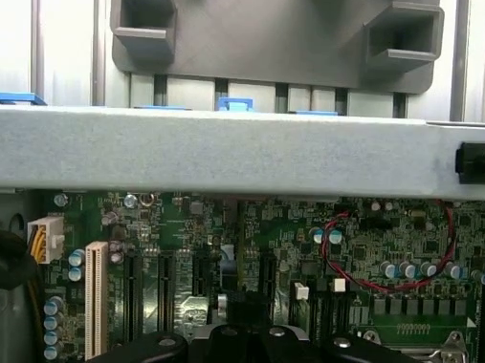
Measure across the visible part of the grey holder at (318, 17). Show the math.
Actual size ≈ 18.1 cm
Edges: (111, 21), (442, 21)
Size in the image = 442 - 111 = 331 px
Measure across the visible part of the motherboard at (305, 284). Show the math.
Actual size ≈ 27.5 cm
Edges: (44, 277), (482, 290)
Size in the image = sqrt((482 - 44)^2 + (290 - 277)^2) = 438 px
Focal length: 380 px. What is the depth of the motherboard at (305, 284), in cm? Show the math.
Depth = focal length * actual size / size in the image = 380 * 27.5 / 438 = 23.9 cm
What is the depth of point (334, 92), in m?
0.251
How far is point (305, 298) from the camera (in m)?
0.216
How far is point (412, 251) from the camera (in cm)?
23.5
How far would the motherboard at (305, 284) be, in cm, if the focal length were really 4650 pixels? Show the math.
Depth = focal length * actual size / size in the image = 4650 * 27.5 / 438 = 292.0 cm
